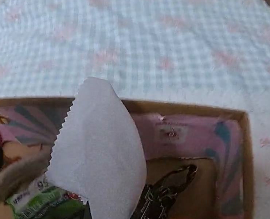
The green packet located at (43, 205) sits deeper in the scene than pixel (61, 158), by 0.069 m.
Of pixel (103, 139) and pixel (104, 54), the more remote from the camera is pixel (104, 54).
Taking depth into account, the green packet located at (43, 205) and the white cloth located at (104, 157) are 0.131 m apart.
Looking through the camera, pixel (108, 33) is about 0.363 m away.
